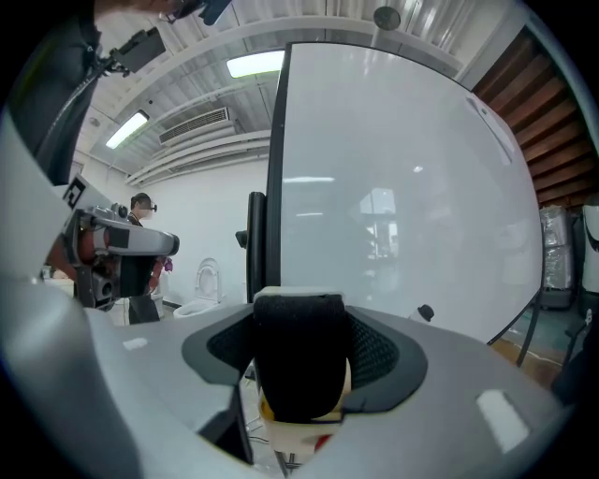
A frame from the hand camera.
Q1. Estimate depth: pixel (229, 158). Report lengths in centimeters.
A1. It's roughly 213.7 centimeters from the lens.

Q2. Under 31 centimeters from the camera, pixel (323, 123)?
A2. Yes

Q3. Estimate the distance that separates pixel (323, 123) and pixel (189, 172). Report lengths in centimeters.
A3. Approximately 317.3 centimeters.

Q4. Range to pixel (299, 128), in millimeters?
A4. I'd say 182 millimeters.

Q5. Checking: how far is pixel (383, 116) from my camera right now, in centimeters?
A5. About 18.0 centimeters.

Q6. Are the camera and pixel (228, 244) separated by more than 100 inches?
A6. No

